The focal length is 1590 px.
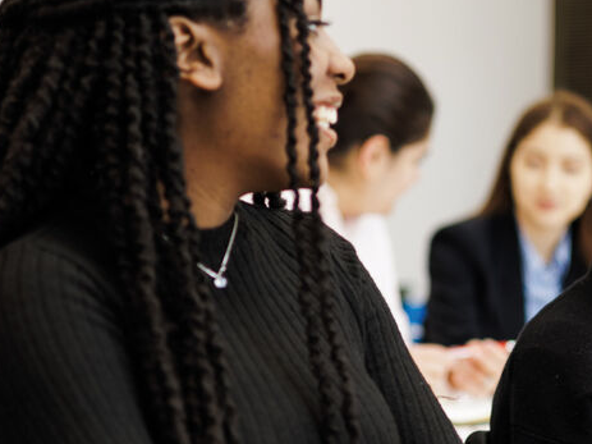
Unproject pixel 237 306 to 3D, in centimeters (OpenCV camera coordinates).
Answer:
(-5, 8, 144)

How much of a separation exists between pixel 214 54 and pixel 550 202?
2584 mm

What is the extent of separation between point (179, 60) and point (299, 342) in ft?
0.92

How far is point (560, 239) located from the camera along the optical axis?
13.1ft

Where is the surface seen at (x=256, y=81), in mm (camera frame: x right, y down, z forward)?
(-34, -124, 1401)

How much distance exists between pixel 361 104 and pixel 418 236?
372 cm

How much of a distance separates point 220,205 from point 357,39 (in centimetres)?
557

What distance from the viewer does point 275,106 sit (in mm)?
1408

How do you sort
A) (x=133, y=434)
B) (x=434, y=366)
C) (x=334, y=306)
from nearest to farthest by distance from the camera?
1. (x=133, y=434)
2. (x=334, y=306)
3. (x=434, y=366)

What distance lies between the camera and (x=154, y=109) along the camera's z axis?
1351 mm

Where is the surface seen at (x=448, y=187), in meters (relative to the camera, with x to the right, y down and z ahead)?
(0.71, -0.16, 7.34)

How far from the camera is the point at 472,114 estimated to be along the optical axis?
294 inches

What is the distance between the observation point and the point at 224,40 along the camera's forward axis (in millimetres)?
1385

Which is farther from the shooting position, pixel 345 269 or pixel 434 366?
pixel 434 366

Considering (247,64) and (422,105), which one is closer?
(247,64)

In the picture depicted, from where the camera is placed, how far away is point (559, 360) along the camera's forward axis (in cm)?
172

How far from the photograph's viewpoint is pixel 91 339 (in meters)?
1.26

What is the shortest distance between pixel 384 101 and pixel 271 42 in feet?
7.03

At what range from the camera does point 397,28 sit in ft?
23.3

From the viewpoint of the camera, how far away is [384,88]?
3.55 metres

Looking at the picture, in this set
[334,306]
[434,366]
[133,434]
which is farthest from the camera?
[434,366]

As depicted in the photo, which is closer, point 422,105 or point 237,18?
point 237,18

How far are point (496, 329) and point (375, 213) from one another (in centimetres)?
49
